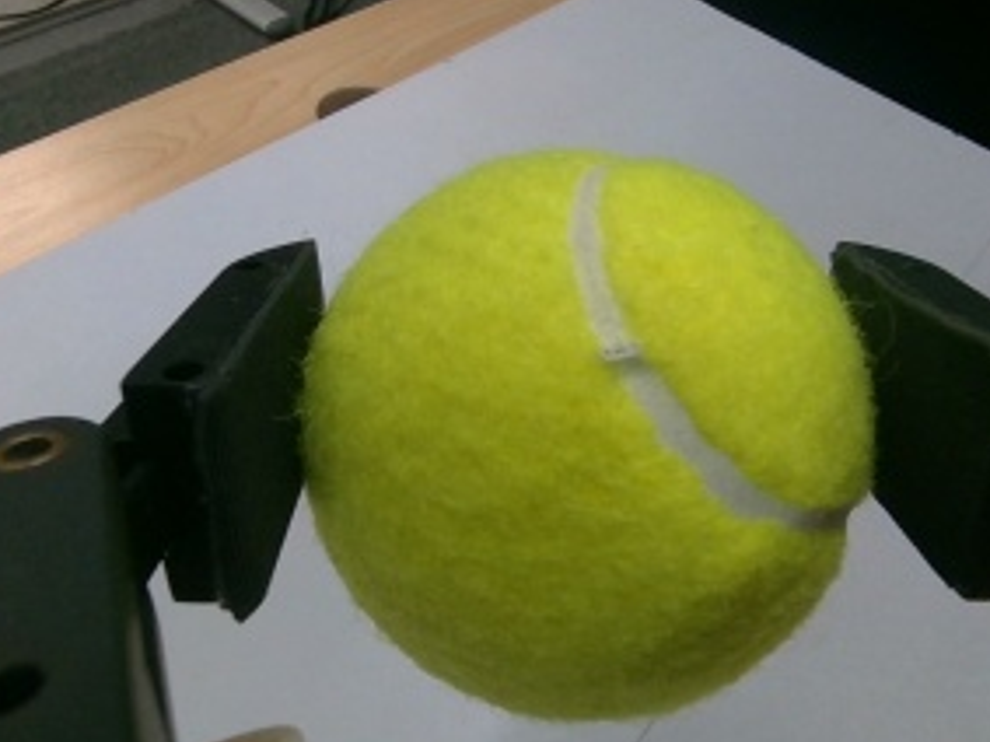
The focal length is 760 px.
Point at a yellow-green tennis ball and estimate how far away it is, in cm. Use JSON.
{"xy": [589, 418], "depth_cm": 7.2}
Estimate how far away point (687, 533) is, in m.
0.073
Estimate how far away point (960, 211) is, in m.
0.423
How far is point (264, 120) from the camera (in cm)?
42.7
